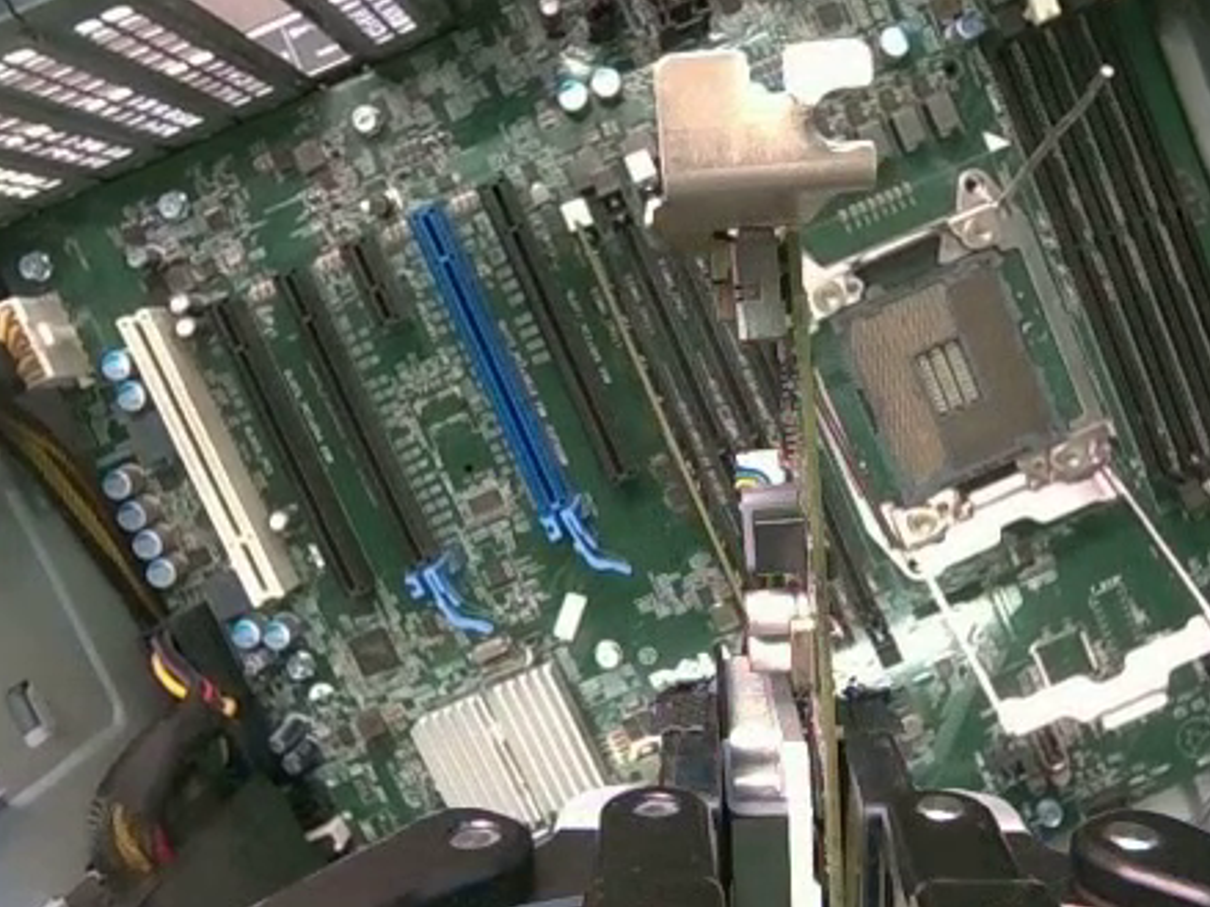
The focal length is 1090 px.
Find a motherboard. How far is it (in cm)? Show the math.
Position in the image: (489, 417)
Edges: (226, 629), (1209, 188)
Size in pixels = sqrt((1209 - 226)**2 + (629 - 188)**2) = 1077 px
Physical size ~ 30.6 cm
Depth = focal length * physical size / size in pixels = 1090 * 30.6 / 1077 = 31.0 cm
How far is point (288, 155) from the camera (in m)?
0.298
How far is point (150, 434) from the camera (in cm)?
30.0
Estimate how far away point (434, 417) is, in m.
0.305
